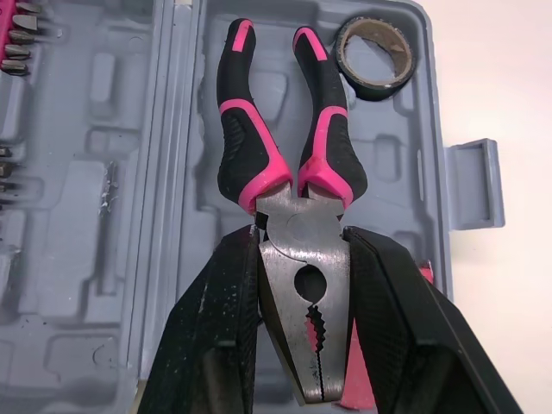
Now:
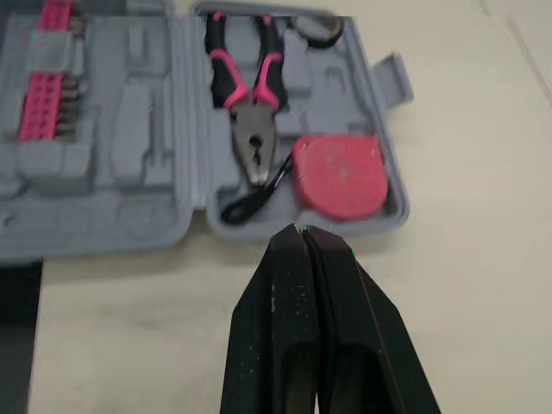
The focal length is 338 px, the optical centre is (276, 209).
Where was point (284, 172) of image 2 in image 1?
hidden
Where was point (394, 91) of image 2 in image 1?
[476, 205]
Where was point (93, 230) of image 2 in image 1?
[10, 379]
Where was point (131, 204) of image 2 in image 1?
[68, 341]
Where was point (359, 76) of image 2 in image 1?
[423, 158]
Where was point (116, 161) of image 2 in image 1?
[43, 293]
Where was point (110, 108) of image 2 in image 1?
[57, 184]
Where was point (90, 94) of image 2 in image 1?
[30, 161]
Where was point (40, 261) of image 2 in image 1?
out of view
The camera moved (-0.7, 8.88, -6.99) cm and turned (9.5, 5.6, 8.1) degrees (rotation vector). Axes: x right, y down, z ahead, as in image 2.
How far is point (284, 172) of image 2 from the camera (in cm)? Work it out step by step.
In image 1: hidden, so can't triangulate
Depth ≈ 20.6 cm
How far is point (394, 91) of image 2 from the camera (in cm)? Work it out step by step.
In image 1: (476, 205)
Lens distortion: small
With the camera's turn undone = (476, 205) rotated by (-9.5, -5.6, -8.1) degrees = (436, 235)
Disparity in y = 235 − 91 = 144 px
Pixels from centre = 235 − 209 = 26 px
Depth = (focal length × move down − pixels from centre × move ahead) / disparity = (338 × 8.88 − 26 × (-6.99)) / 144 = (3001.44 − (-181.74)) / 144 = 3183.18 / 144 = 22.1 cm
